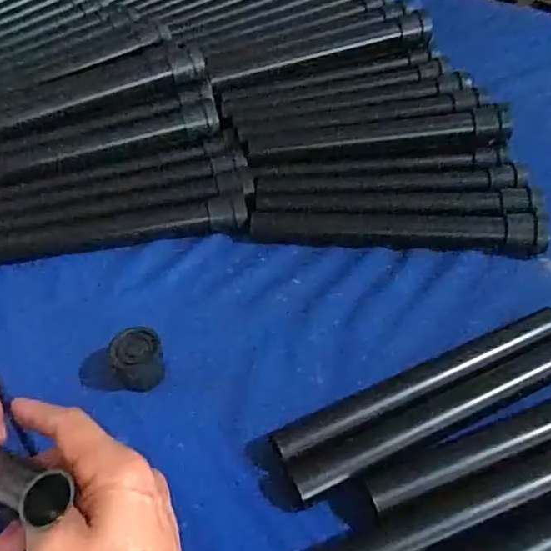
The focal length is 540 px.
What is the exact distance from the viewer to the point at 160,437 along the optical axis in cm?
35.5

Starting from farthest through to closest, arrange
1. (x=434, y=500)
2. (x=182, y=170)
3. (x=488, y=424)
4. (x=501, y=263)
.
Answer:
(x=182, y=170)
(x=501, y=263)
(x=488, y=424)
(x=434, y=500)

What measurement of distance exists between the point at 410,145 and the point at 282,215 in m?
0.148

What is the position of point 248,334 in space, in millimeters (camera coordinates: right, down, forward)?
(-20, 45, 411)

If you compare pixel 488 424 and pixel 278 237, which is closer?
pixel 488 424

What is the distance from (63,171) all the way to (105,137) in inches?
2.06

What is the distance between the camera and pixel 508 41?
708 millimetres

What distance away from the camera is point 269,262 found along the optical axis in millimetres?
464

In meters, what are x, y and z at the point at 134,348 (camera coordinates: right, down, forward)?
(-0.097, 0.050, 0.371)

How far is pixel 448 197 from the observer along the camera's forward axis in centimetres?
47.7

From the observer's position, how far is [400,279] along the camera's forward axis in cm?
44.1

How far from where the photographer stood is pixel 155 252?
0.477 meters

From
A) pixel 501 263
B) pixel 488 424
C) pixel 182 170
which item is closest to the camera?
pixel 488 424

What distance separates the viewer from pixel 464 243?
0.454 meters

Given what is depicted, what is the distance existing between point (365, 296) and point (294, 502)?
0.174m

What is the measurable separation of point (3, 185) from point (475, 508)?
1.573 ft

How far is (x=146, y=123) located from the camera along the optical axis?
0.537 metres

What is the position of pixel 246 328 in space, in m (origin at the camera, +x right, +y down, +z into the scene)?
(-0.022, 0.040, 0.417)

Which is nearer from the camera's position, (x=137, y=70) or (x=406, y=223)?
(x=406, y=223)

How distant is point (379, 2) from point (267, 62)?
0.158 metres

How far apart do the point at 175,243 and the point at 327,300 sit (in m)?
0.147

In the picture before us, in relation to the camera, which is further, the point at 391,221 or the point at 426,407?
the point at 391,221

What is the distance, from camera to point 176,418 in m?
0.363
